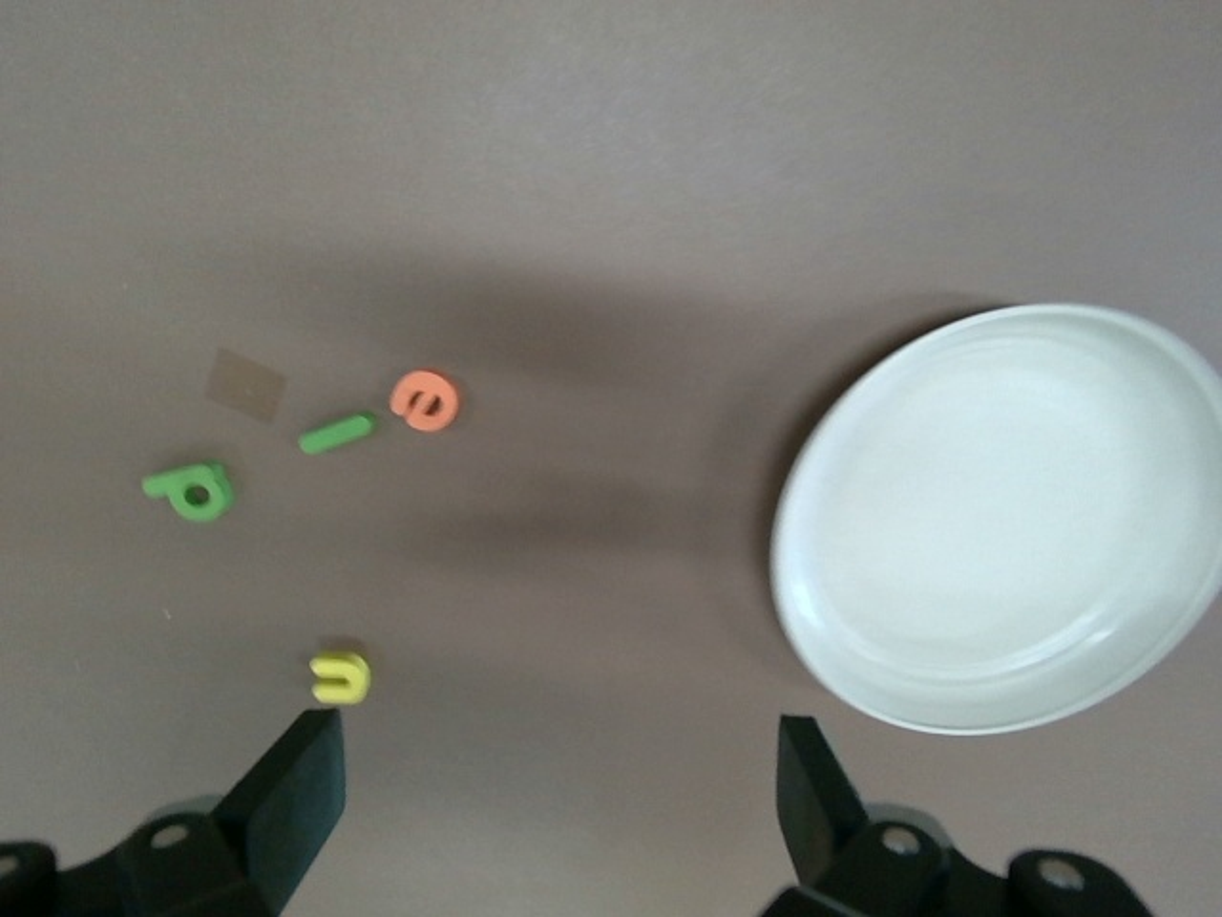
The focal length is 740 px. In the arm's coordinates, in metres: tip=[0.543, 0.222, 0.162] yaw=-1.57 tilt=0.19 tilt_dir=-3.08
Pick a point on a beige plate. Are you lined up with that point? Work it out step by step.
Beige plate: pixel (1005, 516)
Going straight down, the gripper lands at: (582, 482)
Gap right in the picture: about 0.189 m
Gap up in the picture: about -0.017 m
Picture right, in the arm's axes = (cos(yaw), sin(yaw)) = (cos(-1.57), sin(-1.57)) = (0.001, -1.000)
Picture up, in the arm's axes = (-sin(yaw), cos(yaw)) = (1.000, 0.001)
Move = gap right * picture right + gap up * picture up = 0.189 * (0.001, -1.000) + (-0.017) * (1.000, 0.001) = (-0.017, -0.189) m
Goal = tip + move = (0.543, 0.222) + (-0.017, -0.189) = (0.526, 0.033) m
Distance to move = sqrt((-0.017)^2 + (-0.189)^2) = 0.190 m
Lined up (within 0.02 m)? 0.190 >= 0.02, so no
